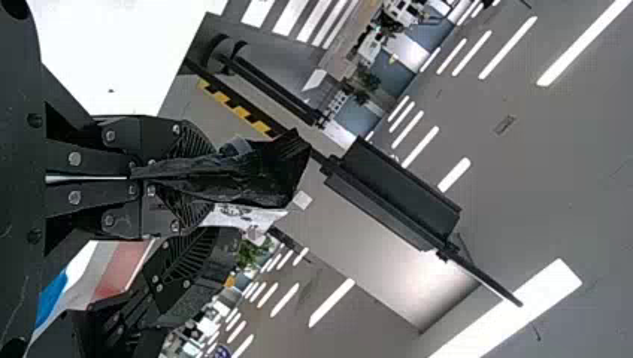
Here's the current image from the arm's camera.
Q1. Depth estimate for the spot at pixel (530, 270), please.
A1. roughly 85.6 inches

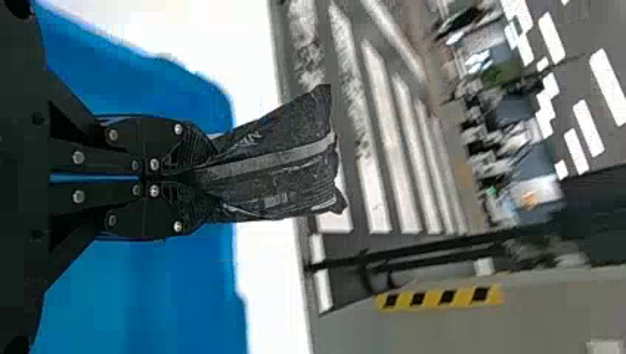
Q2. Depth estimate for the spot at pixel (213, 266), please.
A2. roughly 10.8 inches

